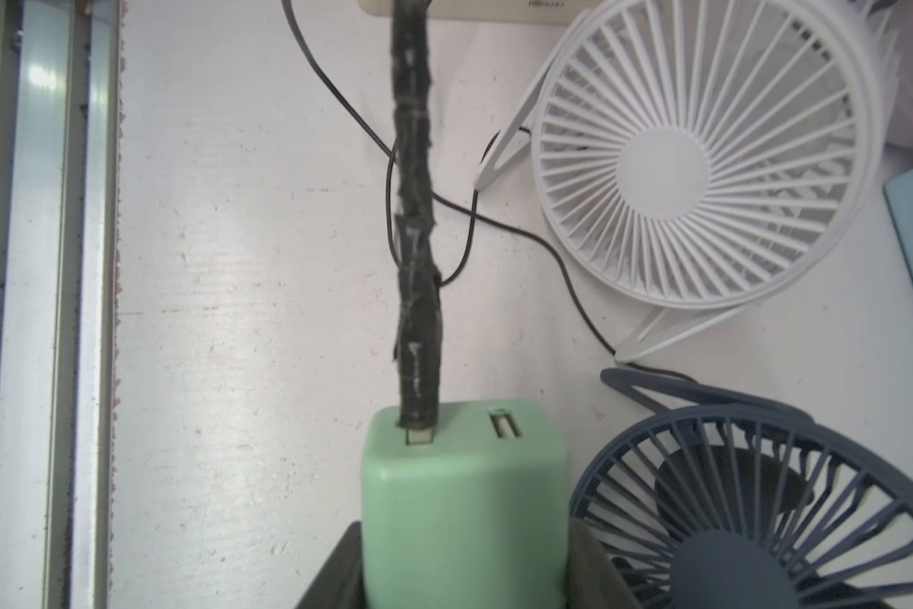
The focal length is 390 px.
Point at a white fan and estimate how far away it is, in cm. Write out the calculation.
Location: (712, 92)
Edge pixels: (603, 3), (817, 260)
Apparent size = √((817 - 603)² + (260 - 3)²) = 334 px
Real size ≈ 11.7 cm
Distance from the camera = focal length · real size / apparent size = 390 · 11.7 / 334 = 13.7 cm
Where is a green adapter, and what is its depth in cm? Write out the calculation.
Location: (468, 492)
Edge pixels: (362, 522), (567, 522)
Apparent size = 567 - 362 = 205 px
Real size ≈ 3.6 cm
Distance from the camera = focal length · real size / apparent size = 390 · 3.6 / 205 = 6.8 cm
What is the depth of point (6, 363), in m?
0.176
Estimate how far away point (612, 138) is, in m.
0.167
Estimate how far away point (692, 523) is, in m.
0.148
